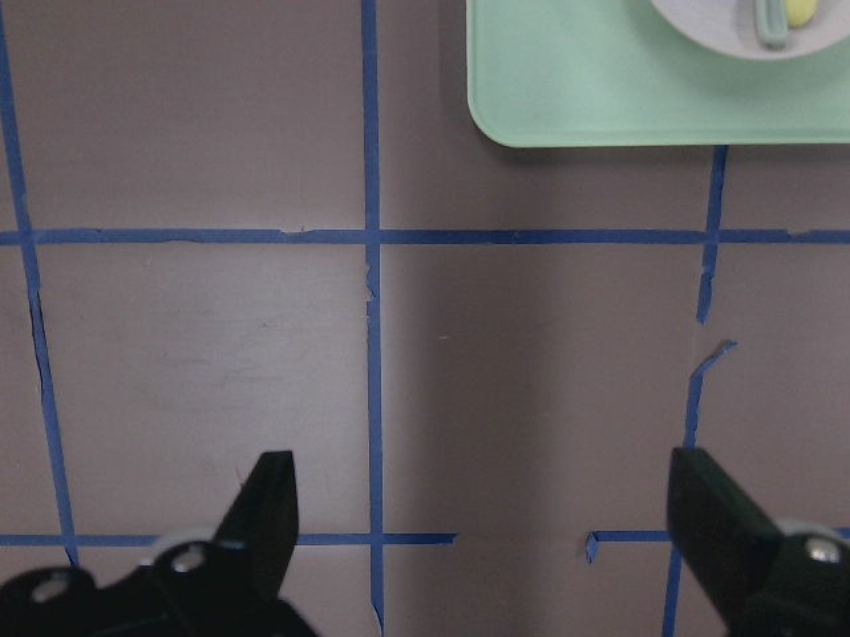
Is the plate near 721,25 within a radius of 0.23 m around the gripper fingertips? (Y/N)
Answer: N
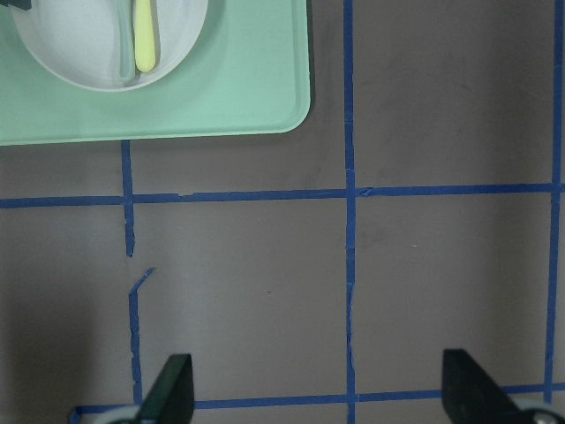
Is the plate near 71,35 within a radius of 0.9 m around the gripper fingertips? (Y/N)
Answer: Y
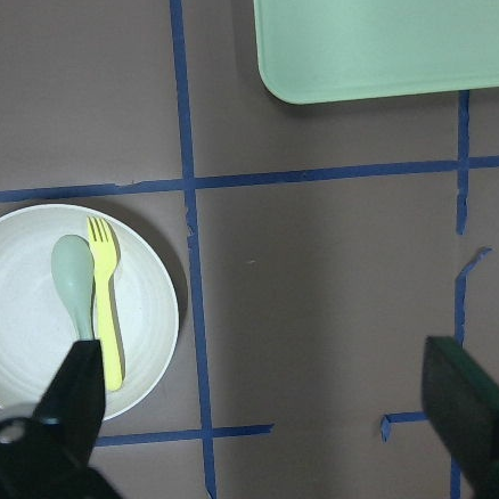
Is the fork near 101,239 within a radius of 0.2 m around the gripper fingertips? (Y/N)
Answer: N
